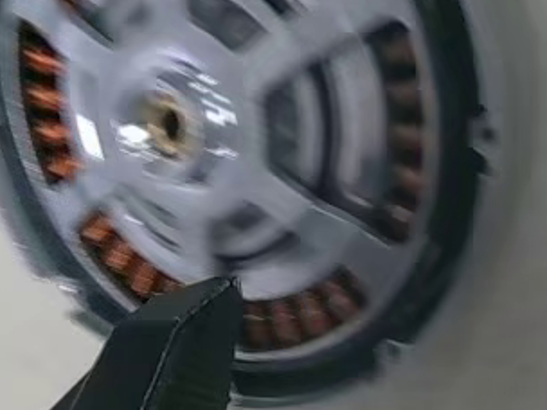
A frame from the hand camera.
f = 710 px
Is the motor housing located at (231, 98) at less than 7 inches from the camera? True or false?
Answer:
true
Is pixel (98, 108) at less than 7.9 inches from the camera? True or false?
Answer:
true
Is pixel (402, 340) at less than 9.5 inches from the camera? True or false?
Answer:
true
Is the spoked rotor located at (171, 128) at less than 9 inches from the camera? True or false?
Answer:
true
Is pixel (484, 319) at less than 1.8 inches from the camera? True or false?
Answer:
false
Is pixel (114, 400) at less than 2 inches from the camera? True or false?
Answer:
false
